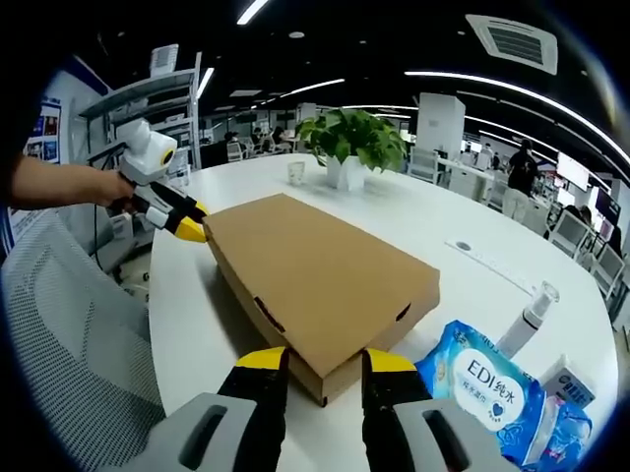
Operator: From the camera's point of view, is the spot at (x=201, y=213) or the spot at (x=230, y=327) farther away? Format: JSON
Robot: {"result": "spot at (x=201, y=213)"}
Operator: Depth estimate for the spot at (x=223, y=232), please. (in millimeters) Roughly is fine. Format: JSON
Robot: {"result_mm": 230}
Operator: Quick check: how far is the spot at (x=356, y=140) from the spot at (x=357, y=198)? (in millimeters) Roughly is fine. Format: JSON
Robot: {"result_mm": 189}
Operator: Who is nearer to the camera, the spot at (x=462, y=183) or the spot at (x=294, y=362)? Format: JSON
Robot: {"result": "spot at (x=294, y=362)"}
Operator: So how far away from us is the spot at (x=356, y=140) in this picture? (in millimeters) Roughly is fine. Format: JSON
Robot: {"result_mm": 574}
Operator: Quick one: depth of the spot at (x=357, y=198)? (in millimeters) Roughly is fine. Format: JSON
Robot: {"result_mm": 642}
Operator: The spot at (x=223, y=232) from the spot at (x=294, y=362), distance? (in millimeters) Roughly is fine. Format: JSON
Robot: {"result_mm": 178}
Operator: How far is the spot at (x=230, y=327) to the spot at (x=462, y=183)? (in millimeters) Roughly is fine. Format: JSON
Robot: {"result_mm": 3262}
